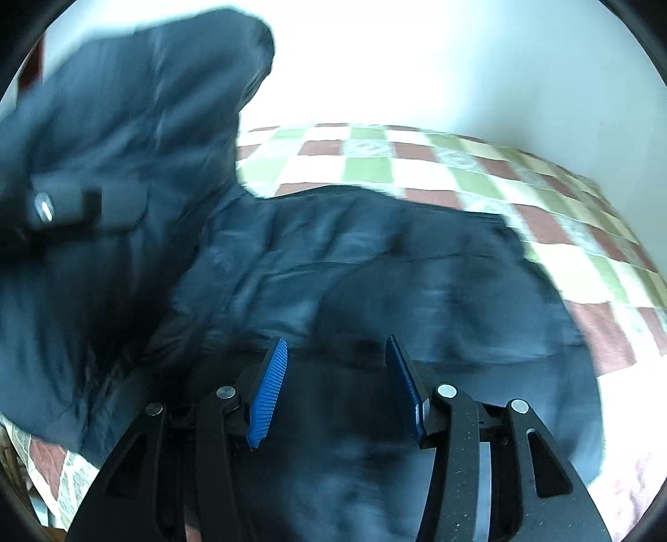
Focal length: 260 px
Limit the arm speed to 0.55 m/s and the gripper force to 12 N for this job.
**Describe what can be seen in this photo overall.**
A dark navy, puffy piece of fabric, which looks like a garment, is spread over a surface with a green, brown and white checked cover. Part of it is raised on the left, where a dark gripper-like device is also visible. Two black gripper jaws reach in from the bottom edge, and a pale wall is behind.

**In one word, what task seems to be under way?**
Folding

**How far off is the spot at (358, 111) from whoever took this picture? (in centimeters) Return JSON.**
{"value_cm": 62.9}

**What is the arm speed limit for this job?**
0.55 m/s

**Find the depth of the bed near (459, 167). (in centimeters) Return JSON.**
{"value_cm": 43.2}

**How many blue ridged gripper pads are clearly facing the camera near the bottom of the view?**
One pad

